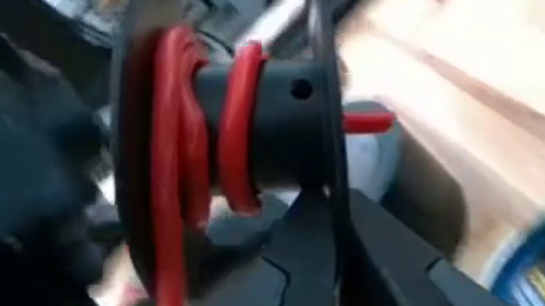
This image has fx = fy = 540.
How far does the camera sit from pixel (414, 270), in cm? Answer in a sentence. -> In camera coordinates, pixel (414, 270) has a depth of 6.9 centimetres.
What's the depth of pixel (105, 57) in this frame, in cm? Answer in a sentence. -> In this image, the depth of pixel (105, 57) is roughly 51.8 centimetres.
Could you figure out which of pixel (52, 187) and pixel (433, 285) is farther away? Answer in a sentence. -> Of pixel (52, 187) and pixel (433, 285), the one with the larger depth is pixel (52, 187).
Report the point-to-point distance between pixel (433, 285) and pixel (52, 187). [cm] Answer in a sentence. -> Measured point to point, pixel (433, 285) and pixel (52, 187) are 8.4 centimetres apart.
